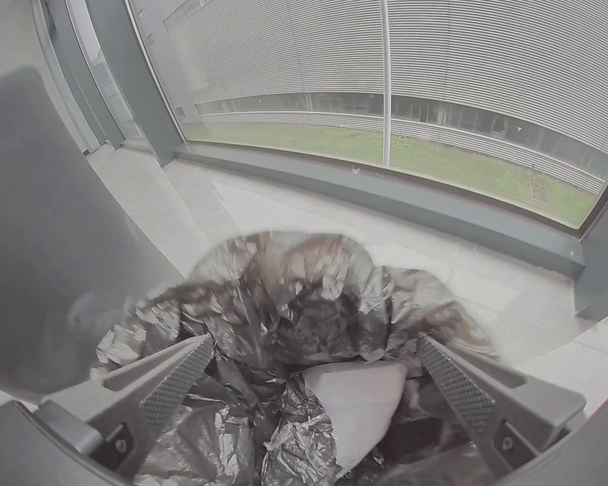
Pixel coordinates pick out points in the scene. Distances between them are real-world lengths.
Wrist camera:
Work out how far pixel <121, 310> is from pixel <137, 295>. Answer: 0.035 m.
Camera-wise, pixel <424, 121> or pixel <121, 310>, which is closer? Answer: Pixel <121, 310>.
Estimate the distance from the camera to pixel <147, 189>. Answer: 0.767 m.
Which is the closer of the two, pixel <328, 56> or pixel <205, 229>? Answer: Pixel <328, 56>.
